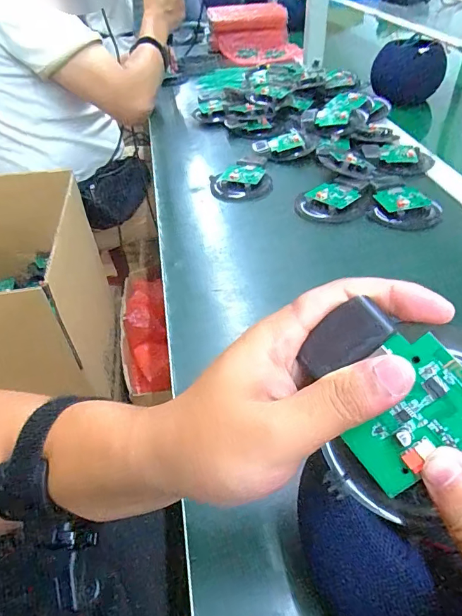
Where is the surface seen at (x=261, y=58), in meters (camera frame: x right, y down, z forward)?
(0.079, -0.654, 1.142)

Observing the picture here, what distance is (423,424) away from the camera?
18.1 centimetres

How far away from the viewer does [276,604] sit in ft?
0.81

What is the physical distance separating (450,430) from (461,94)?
124.0 cm

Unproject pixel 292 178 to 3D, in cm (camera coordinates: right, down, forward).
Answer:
(9.2, -19.6, 65.0)

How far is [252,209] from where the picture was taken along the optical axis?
1.971 feet

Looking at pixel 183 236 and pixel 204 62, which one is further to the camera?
pixel 204 62

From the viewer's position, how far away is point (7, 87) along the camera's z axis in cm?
80.0

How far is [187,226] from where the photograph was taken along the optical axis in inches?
22.54

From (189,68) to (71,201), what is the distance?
558 mm

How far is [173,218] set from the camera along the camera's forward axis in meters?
0.59

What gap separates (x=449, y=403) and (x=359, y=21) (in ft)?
6.59

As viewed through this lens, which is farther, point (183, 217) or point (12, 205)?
point (12, 205)

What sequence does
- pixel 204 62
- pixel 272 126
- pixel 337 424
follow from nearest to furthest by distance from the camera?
pixel 337 424 < pixel 272 126 < pixel 204 62

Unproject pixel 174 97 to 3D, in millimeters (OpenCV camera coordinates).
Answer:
(-141, -521, 1064)

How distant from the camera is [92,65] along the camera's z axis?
2.582 ft

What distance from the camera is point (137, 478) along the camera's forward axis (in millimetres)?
208

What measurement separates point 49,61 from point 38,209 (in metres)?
0.27

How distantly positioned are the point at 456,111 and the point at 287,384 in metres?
1.27

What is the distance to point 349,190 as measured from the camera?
1.914 feet

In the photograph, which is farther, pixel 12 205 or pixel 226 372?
pixel 12 205

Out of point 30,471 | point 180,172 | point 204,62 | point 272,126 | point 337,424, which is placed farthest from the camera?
point 204,62

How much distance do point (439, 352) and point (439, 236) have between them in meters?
0.39
